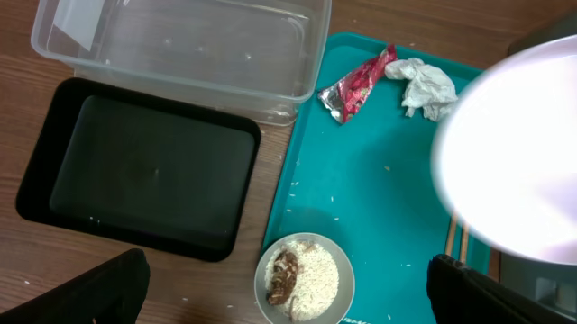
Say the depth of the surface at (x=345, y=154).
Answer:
0.417 meters.
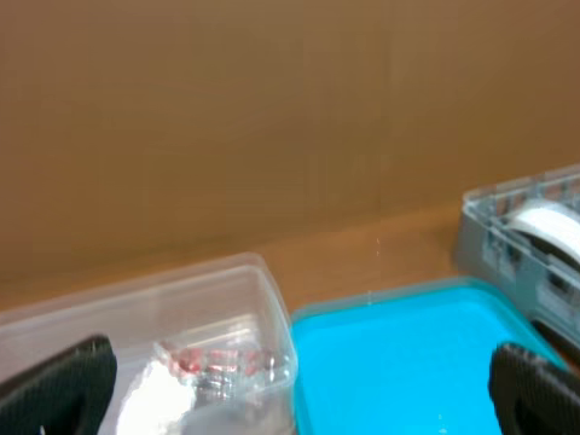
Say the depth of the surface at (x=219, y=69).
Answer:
0.563 meters.
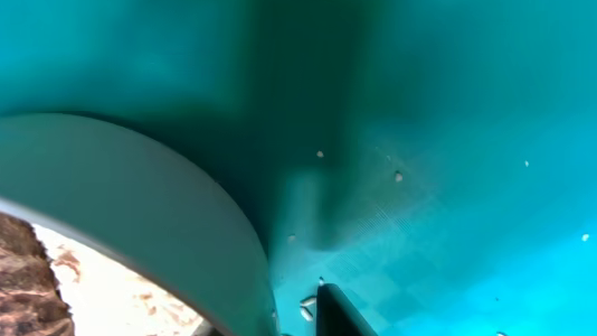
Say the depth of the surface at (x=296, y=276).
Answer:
0.112 meters.
